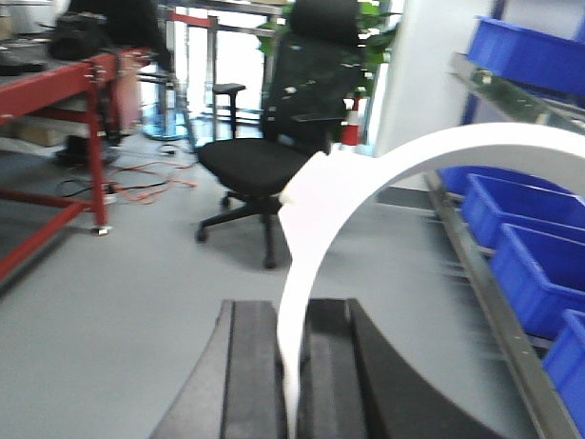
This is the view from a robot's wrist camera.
What is the distance between the red table near x=44, y=88 and the spot at x=389, y=87, measured point to point?
5.4 ft
How far apart, point to point, are the spot at x=332, y=72 and the spot at x=61, y=258?
4.5 ft
Is it the red table near x=44, y=88 or the spot at x=61, y=258 that's closer to the camera?
the red table near x=44, y=88
How far away from the viewer does the spot at x=427, y=100 sit?
7.6 ft
What's the camera depth reading for the spot at x=25, y=375?
4.6 ft
